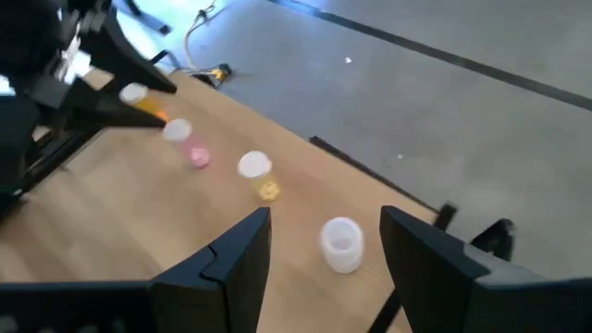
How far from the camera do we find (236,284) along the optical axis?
6.6cm

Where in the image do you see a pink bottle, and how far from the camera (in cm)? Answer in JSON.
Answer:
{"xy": [192, 151], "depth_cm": 34.1}

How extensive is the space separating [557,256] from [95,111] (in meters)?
1.492

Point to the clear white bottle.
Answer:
(341, 242)

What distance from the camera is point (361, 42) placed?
1.856 meters

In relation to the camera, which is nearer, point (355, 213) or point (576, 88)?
point (355, 213)

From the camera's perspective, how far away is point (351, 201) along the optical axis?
0.981 feet

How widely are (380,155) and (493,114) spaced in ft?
1.976

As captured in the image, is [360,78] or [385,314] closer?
[385,314]

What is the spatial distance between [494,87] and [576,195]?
0.635 m

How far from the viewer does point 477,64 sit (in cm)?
163.5

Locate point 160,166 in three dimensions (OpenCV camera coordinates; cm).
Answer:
(-16.8, 0.1, 35.4)

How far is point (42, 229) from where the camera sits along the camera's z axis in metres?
0.512

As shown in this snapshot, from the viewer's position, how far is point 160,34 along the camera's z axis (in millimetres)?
2223

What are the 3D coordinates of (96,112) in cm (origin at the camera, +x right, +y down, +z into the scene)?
(-17.8, -4.7, 25.8)

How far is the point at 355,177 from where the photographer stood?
31.0 centimetres

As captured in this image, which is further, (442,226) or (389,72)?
(389,72)

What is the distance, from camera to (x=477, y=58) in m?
1.655
